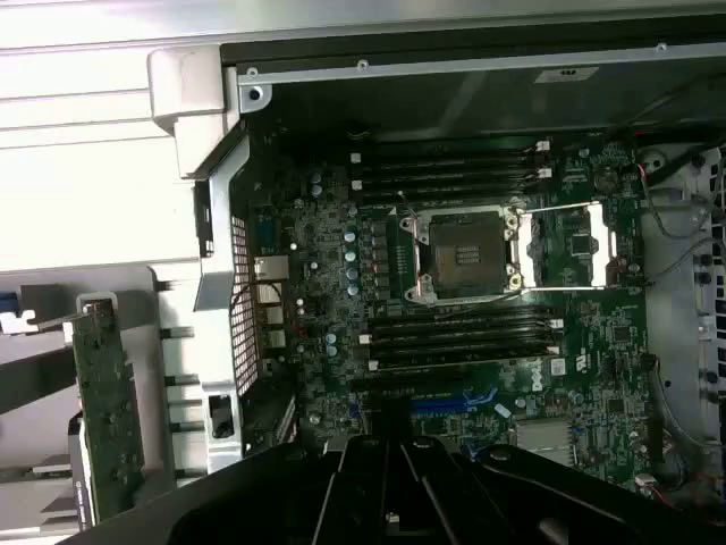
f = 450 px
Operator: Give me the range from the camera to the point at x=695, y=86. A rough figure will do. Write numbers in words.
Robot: twenty-seven centimetres
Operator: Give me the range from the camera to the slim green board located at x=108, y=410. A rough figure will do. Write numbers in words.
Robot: thirty-one centimetres
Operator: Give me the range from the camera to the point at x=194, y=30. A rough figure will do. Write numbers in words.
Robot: thirty-six centimetres
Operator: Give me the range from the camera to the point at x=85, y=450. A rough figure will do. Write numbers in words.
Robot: twenty-nine centimetres
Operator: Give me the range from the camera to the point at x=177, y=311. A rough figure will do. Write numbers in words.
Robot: thirty-seven centimetres
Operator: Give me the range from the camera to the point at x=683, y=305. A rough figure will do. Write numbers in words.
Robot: thirty-seven centimetres
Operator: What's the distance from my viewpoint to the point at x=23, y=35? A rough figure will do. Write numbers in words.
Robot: thirty-six centimetres
